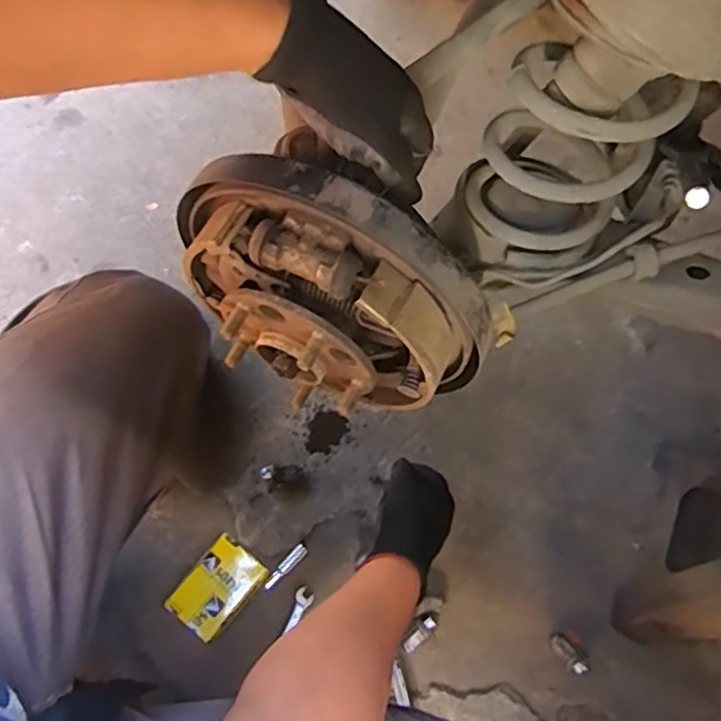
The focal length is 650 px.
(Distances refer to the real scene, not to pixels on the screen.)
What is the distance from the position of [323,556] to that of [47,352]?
16.66 inches

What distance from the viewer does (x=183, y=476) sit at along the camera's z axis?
843 millimetres

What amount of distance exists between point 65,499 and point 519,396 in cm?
59.7

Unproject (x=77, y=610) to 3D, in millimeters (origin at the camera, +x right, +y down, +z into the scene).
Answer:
(-207, 183, 473)

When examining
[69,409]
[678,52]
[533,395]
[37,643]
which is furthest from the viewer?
[533,395]

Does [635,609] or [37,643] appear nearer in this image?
[37,643]

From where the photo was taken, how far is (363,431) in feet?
2.859

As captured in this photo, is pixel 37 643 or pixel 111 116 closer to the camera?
pixel 37 643

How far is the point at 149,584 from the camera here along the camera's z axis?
0.763 meters

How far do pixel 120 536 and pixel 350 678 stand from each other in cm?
22.9

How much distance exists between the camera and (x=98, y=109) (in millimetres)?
1075

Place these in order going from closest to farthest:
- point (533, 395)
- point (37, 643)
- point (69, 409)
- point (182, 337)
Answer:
point (37, 643) → point (69, 409) → point (182, 337) → point (533, 395)

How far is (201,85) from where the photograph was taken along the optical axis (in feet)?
3.626

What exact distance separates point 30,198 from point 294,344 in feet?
2.409

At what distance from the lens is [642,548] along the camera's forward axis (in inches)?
33.05

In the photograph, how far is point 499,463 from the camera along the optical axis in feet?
2.839

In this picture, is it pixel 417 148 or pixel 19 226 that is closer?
pixel 417 148

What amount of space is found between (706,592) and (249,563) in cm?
51.4

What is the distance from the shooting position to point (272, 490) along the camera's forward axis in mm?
831

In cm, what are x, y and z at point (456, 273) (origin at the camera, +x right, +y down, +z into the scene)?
(6.5, -5.9, 43.9)

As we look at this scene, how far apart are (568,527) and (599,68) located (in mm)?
599

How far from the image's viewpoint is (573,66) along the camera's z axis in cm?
44.7

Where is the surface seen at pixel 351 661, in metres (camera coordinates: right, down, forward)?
(-0.006, 0.195, 0.419)
